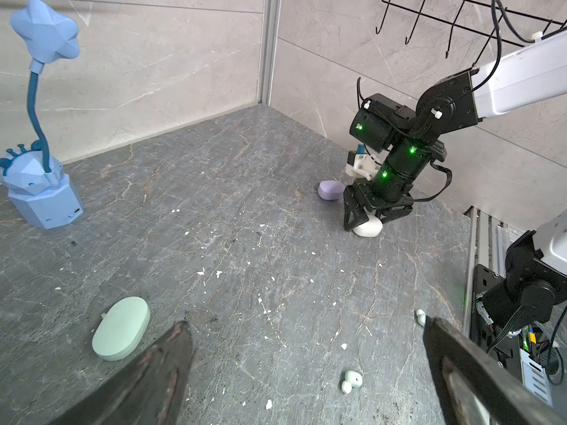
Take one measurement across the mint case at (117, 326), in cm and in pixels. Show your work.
True size ≈ 4.6 cm
Edge pixels: (102, 319), (142, 337)
Apparent size = √((142 - 102)² + (337 - 319)²) = 44 px
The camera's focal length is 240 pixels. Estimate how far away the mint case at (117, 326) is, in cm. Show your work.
Distance from the camera = focal length · true size / apparent size = 240 · 4.6 / 44 = 25.1 cm
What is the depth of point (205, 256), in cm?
36.8
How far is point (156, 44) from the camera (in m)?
0.495
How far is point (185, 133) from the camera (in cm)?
57.9
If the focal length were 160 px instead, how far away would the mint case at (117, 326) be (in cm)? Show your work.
Distance from the camera = focal length · true size / apparent size = 160 · 4.6 / 44 = 16.7 cm
